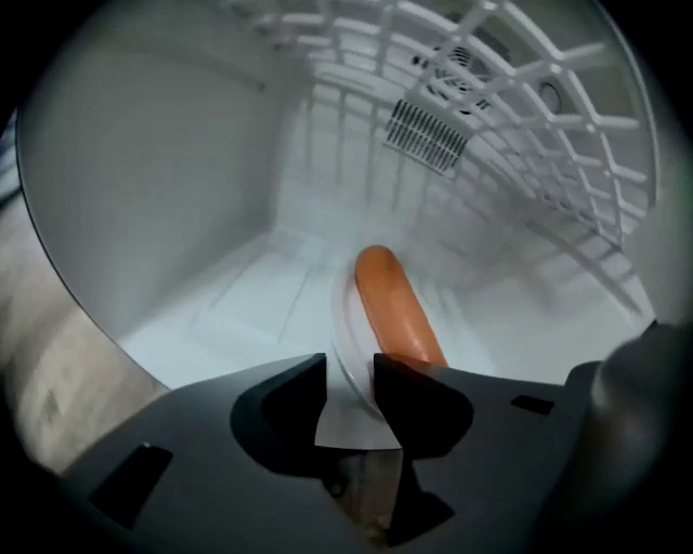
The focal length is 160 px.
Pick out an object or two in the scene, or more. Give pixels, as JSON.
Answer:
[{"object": "fridge", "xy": [206, 315]}]

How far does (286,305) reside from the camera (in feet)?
0.418

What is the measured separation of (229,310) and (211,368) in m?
0.044

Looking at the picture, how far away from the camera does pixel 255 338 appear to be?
10.0 cm

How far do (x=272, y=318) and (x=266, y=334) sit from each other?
0.014m

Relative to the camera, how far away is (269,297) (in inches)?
4.96

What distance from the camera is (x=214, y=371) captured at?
7.6 centimetres

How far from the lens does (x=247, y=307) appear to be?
0.369 feet

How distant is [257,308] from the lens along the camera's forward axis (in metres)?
0.115

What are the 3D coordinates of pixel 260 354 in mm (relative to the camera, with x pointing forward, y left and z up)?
(94, 57, -52)

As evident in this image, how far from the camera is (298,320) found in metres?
0.122

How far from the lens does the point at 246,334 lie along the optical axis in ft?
0.324

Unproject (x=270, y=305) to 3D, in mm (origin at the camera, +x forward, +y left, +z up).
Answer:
(121, 61, -23)
